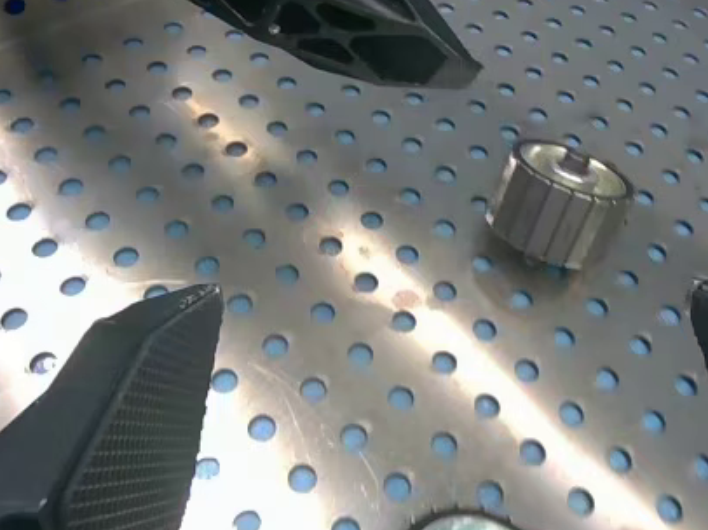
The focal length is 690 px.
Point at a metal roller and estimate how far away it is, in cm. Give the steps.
Location: (558, 203)
Endpoints: (500, 183), (615, 229)
Apparent size = sqrt((615 - 500)^2 + (229 - 183)^2) = 124 px
Physical size: about 3.4 cm
Depth = focal length * physical size / apparent size = 690 * 3.4 / 124 = 18.9 cm
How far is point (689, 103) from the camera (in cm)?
27.4
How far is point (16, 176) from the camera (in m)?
0.203
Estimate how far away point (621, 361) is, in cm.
19.5
